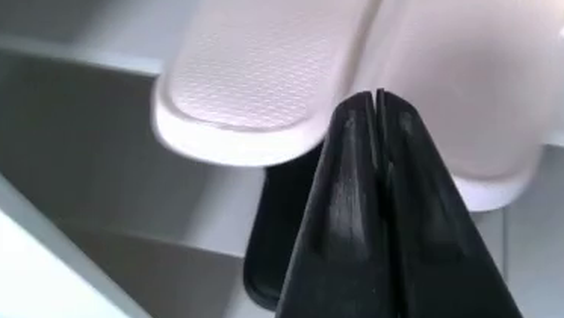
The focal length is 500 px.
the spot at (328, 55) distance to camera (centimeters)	23.5
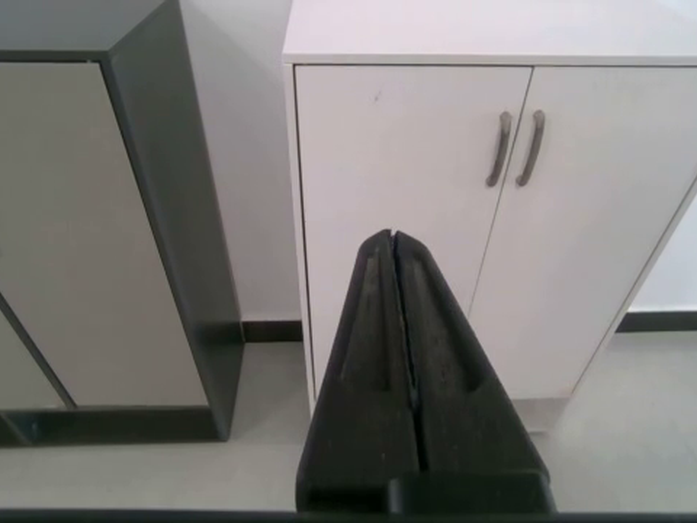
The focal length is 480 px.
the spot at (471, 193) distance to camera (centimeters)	65.3
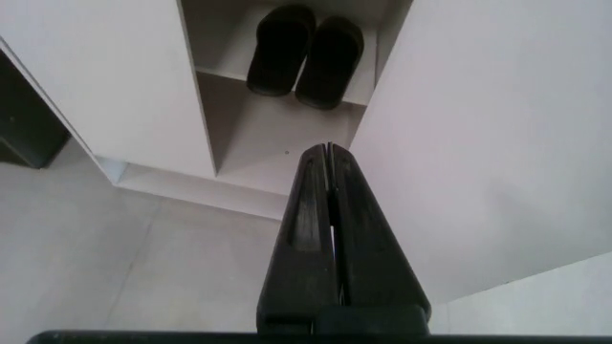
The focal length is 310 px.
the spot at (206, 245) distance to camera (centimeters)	81.8
